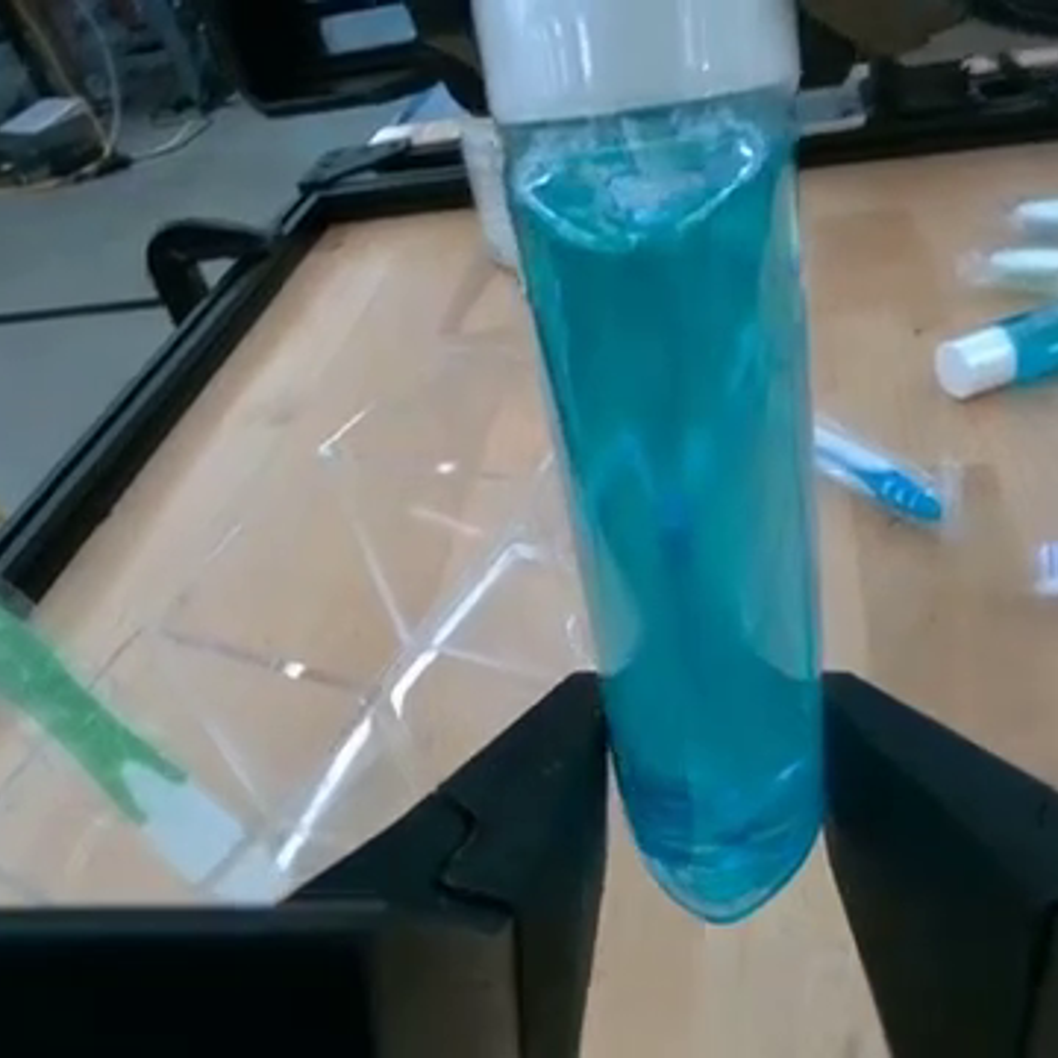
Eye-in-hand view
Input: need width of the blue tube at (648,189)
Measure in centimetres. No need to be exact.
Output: Approximately 2 cm
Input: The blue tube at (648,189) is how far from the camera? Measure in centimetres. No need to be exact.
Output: Approximately 7 cm
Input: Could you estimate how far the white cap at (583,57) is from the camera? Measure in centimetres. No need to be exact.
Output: Approximately 7 cm
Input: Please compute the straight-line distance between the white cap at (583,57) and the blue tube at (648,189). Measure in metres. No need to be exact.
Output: Approximately 0.01 m
